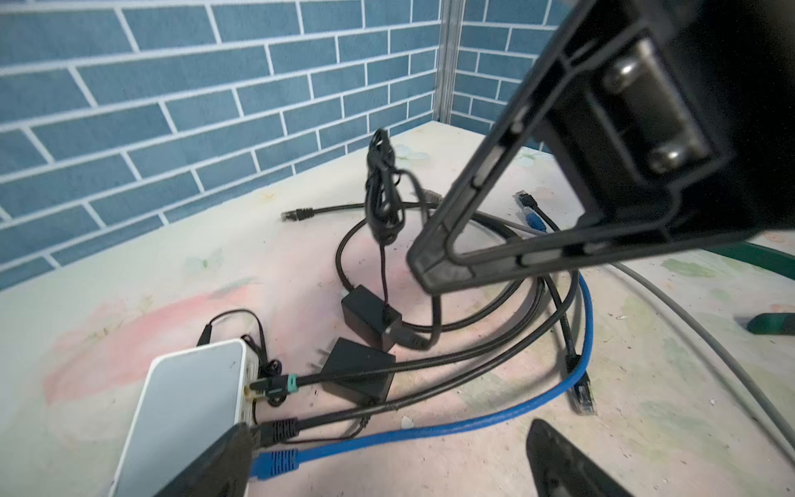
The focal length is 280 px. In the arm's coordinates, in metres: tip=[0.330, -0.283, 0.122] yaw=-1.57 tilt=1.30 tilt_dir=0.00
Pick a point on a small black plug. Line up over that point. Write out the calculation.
Small black plug: at (581, 390)
Where the gripper would land: below the picture
Gap right in the picture ≈ 0.149 m
Gap up in the picture ≈ 0.063 m
Picture right, in the arm's axes = (cos(yaw), sin(yaw)) = (cos(-1.57), sin(-1.57)) = (0.001, -1.000)
Picture up, in the arm's axes = (-sin(yaw), cos(yaw)) = (1.000, 0.001)
Move = gap right × picture right + gap up × picture up = 0.149 × (0.001, -1.000) + 0.063 × (1.000, 0.001) = (0.063, -0.149) m
Goal = tip + move = (0.330, -0.283) + (0.063, -0.149) = (0.393, -0.432) m
Distance to move = √(0.063² + (-0.149)²) = 0.162 m
Lined up before the move (within 0.02 m)? 0.162 ≥ 0.02, so no
